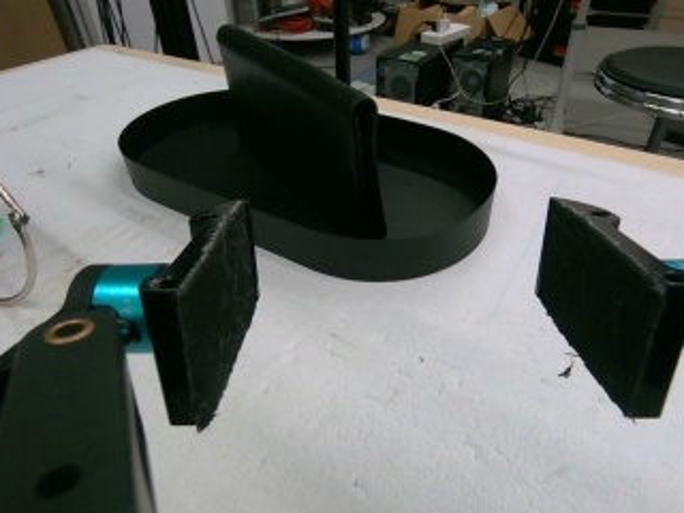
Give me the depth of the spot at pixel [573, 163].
approximately 14.2 in

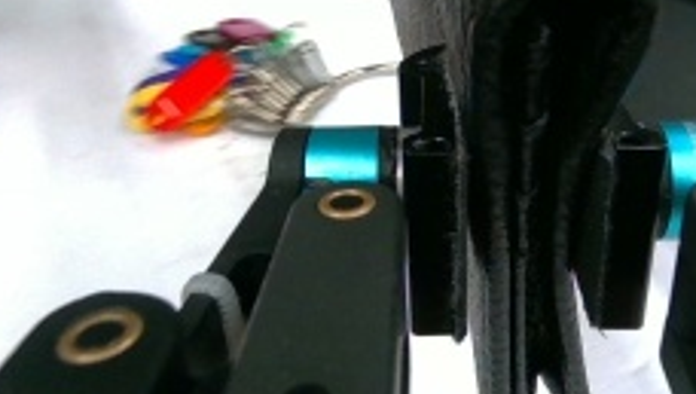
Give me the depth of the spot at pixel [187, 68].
approximately 12.5 in

